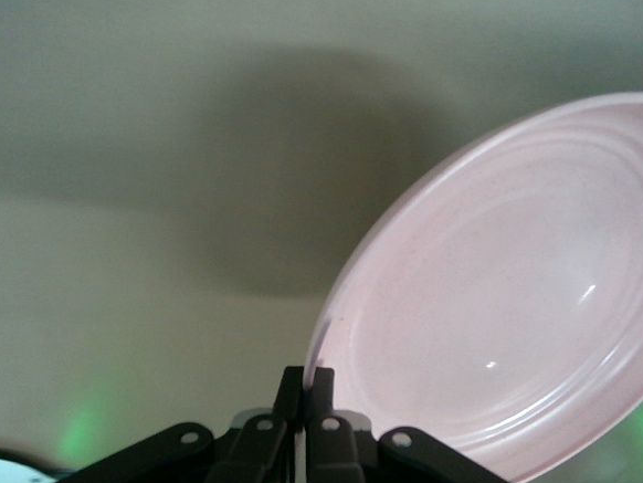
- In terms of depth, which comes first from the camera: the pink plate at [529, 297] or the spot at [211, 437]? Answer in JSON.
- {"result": "spot at [211, 437]"}
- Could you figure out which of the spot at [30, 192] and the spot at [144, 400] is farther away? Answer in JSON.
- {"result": "spot at [144, 400]"}
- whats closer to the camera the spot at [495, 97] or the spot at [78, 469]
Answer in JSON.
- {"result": "spot at [495, 97]"}
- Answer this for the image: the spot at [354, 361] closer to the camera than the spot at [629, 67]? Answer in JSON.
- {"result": true}
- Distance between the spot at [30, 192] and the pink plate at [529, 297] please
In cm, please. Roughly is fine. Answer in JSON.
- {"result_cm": 34}
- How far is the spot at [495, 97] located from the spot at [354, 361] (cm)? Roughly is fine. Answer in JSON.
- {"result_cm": 23}
